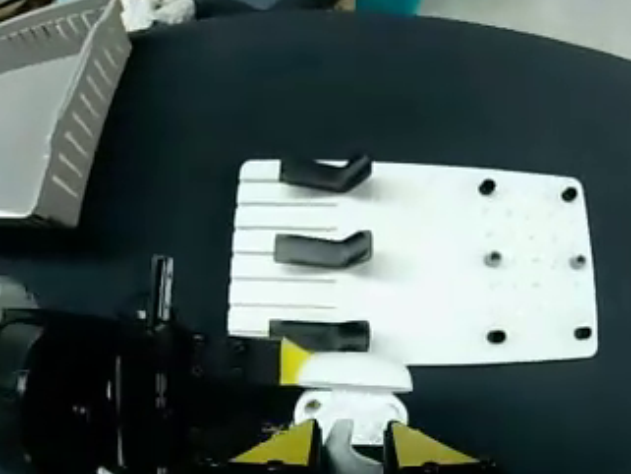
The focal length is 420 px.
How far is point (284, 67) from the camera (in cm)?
35.6
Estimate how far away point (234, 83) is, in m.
0.351
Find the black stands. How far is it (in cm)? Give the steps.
Pixel: (321, 248)
Endpoints: (273, 253), (372, 248)
Apparent span = sqrt((372 - 273)^2 + (253 - 248)^2) = 99 px
True span ≈ 6.8 cm
Depth = focal length * true span / apparent span = 420 * 6.8 / 99 = 28.8 cm
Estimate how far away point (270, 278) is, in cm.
30.5
